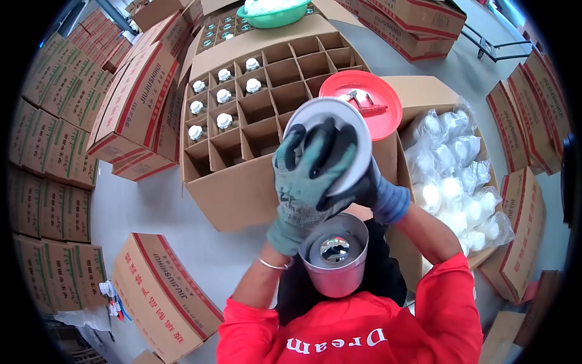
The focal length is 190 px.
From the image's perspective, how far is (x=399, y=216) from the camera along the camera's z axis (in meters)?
0.235

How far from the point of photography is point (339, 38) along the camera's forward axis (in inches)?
23.02

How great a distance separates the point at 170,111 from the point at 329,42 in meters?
1.044

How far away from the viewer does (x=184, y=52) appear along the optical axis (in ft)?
3.546

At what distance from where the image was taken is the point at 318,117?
23.0 centimetres

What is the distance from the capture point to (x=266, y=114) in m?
0.586

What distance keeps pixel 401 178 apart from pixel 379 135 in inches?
8.15

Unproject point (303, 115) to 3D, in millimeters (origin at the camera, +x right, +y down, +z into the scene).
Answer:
(16, -90, 243)

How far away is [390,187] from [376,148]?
0.299 m

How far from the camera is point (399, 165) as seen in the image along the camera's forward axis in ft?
1.740

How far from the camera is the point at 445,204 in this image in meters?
0.518

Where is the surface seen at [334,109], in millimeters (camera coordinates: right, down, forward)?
(53, -89, 215)

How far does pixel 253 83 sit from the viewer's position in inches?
21.94

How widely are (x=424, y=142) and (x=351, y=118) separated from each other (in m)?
0.499

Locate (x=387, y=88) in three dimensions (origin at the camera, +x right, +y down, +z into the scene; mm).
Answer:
(276, -267, 439)

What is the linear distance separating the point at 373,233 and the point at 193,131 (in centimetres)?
61.3

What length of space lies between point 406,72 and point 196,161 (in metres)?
1.468

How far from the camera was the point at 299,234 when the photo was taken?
251 mm
